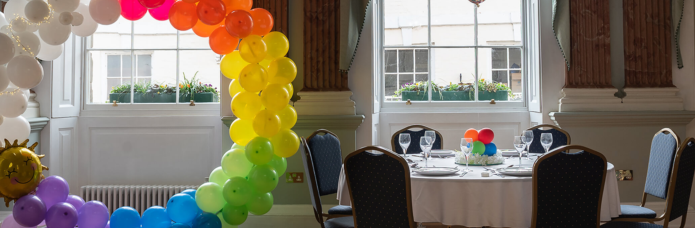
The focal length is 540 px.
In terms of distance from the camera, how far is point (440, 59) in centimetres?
465

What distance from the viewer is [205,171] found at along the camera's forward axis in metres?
4.49

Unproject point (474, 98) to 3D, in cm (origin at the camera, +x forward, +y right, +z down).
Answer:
(466, 108, -14)

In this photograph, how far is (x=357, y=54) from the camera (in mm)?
4206

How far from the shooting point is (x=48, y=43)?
2.84 m

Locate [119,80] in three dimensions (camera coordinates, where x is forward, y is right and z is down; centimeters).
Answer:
(458, -198, -29)

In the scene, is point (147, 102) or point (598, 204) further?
point (147, 102)

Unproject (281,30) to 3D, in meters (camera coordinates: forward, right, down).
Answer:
(4.11, -0.51, -0.64)

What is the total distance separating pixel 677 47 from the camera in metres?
4.19

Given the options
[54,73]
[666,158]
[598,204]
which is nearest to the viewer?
[598,204]

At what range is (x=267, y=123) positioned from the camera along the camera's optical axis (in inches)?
122

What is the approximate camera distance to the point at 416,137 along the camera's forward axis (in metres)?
3.92

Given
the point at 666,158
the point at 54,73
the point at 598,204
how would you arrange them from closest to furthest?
1. the point at 598,204
2. the point at 666,158
3. the point at 54,73

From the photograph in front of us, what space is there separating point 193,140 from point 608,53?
3.38 m

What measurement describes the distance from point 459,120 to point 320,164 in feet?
5.74

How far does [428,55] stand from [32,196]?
124 inches

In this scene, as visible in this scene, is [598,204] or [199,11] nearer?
[598,204]

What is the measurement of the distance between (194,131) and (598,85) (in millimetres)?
3253

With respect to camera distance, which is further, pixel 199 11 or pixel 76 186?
pixel 76 186

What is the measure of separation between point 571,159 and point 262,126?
1644 millimetres

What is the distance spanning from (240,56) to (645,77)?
123 inches

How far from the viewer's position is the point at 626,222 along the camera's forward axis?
9.09 feet

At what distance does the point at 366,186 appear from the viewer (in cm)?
238
